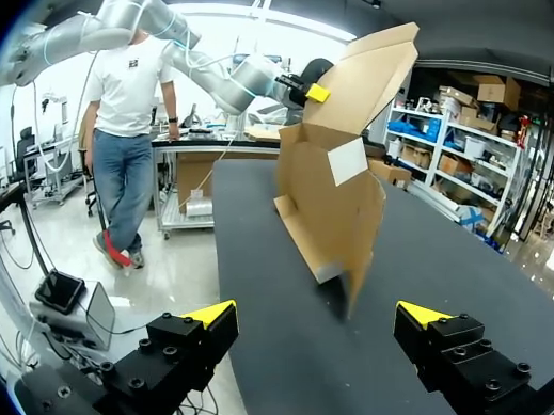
Which is further off, the surface at column 192, row 217 or the lid at column 366, row 80? Answer in a sentence. Answer: Seen from the camera, of the surface at column 192, row 217 and the lid at column 366, row 80 the further one is the surface at column 192, row 217.
Is the surface at column 171, row 323 less than 10 cm out from the lens? Answer: yes
how far away is the surface at column 437, row 164 from the camera in this shot
Roughly is fine. Answer in a sentence. Answer: The surface at column 437, row 164 appears at a camera distance of 245 cm.
Can you estimate how far the surface at column 405, row 93 is from the lid at column 366, row 80? Roughly is fine. Answer in a sentence. Answer: The actual distance between the lid at column 366, row 80 and the surface at column 405, row 93 is close to 412 cm.
